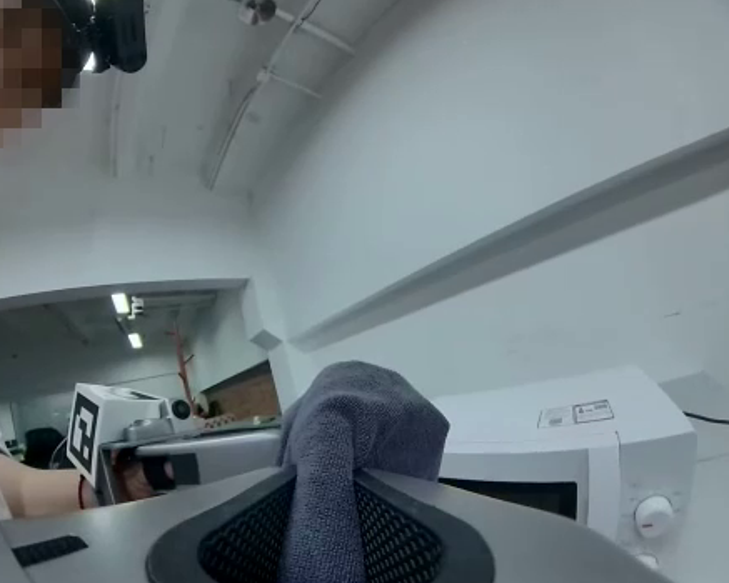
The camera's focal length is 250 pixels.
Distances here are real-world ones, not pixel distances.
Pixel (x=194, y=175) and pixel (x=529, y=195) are 2.77 meters apart.
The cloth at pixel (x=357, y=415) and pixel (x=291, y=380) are 2.17 meters apart.
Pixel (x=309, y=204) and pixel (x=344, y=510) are 1.99 meters apart.
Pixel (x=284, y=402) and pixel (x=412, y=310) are 1.54 meters apart.
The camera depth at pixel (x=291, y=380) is 2.04 meters.
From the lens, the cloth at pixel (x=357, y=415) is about 0.10 meters away.
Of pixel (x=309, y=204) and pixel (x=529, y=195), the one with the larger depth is pixel (x=309, y=204).
